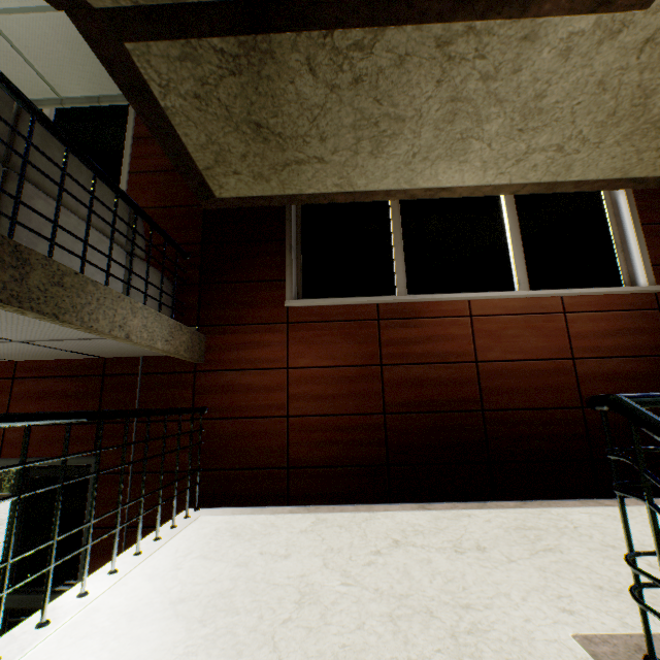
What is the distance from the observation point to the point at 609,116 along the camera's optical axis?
283 centimetres

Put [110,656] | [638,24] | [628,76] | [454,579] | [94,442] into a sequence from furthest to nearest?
[94,442] > [628,76] > [638,24] > [454,579] > [110,656]

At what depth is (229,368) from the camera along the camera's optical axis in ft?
11.7

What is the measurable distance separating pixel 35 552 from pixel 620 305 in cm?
676

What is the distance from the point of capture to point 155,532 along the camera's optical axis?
2.67 meters

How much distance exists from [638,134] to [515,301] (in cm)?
179

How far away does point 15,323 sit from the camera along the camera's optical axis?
210 centimetres

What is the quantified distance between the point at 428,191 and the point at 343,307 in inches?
65.2

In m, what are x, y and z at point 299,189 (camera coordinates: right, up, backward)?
(-0.34, 1.56, -3.66)

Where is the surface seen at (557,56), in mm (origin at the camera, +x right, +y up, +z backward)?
(1595, 1920, -2314)

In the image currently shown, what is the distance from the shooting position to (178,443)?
2.91 meters

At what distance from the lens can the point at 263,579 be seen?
191 centimetres

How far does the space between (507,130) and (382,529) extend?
3.56 meters

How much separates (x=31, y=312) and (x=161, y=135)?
2067mm

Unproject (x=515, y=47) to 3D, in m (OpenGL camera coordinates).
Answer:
(1.26, 1.92, -2.25)

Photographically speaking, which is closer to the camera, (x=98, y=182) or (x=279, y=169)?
(x=98, y=182)

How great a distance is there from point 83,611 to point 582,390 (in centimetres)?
428

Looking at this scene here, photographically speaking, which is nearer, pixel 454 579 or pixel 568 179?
pixel 454 579

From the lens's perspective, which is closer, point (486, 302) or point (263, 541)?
point (263, 541)

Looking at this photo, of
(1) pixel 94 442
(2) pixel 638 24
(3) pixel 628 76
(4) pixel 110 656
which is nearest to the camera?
(4) pixel 110 656

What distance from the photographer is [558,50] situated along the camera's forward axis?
7.46ft

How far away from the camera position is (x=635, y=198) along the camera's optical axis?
151 inches

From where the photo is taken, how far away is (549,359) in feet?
11.4
